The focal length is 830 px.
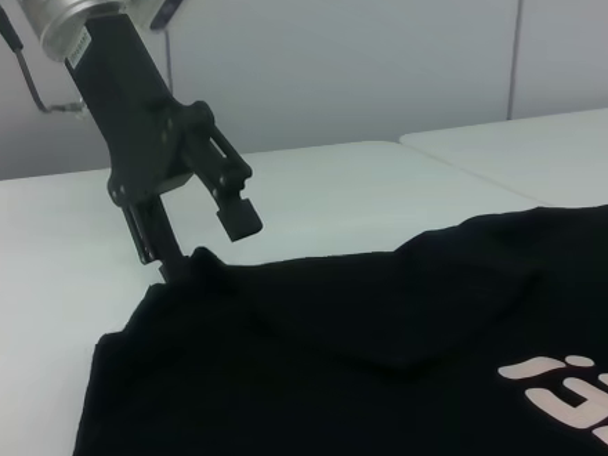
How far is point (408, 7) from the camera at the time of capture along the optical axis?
3.017 feet

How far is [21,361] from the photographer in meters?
0.438

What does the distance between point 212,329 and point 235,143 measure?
489 millimetres

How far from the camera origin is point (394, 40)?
929 mm

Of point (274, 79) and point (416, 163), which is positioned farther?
point (274, 79)

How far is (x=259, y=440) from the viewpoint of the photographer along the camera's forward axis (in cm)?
35.9

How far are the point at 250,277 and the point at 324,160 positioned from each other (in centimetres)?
30.5

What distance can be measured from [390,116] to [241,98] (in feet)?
0.577

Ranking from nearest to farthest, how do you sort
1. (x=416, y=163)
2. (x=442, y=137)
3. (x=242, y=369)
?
(x=242, y=369), (x=416, y=163), (x=442, y=137)

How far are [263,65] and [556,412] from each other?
1.958ft

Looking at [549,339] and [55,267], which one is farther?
[55,267]

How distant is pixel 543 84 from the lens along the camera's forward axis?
1002 millimetres

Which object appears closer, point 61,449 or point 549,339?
point 61,449

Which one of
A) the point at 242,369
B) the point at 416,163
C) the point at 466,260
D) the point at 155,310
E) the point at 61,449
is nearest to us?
the point at 61,449

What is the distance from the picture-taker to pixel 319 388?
1.312ft

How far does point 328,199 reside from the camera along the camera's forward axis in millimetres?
691

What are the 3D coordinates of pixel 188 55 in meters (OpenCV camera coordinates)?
(-0.120, -0.179, 0.872)

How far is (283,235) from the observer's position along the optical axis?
610 millimetres

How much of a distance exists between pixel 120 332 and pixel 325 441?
0.471ft

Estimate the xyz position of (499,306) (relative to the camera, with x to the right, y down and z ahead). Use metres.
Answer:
(0.112, 0.045, 0.483)

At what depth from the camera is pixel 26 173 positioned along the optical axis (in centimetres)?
85.5

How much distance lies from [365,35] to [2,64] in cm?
37.7

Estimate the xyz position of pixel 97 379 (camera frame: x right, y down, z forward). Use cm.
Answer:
(-9.9, 7.3, 40.2)
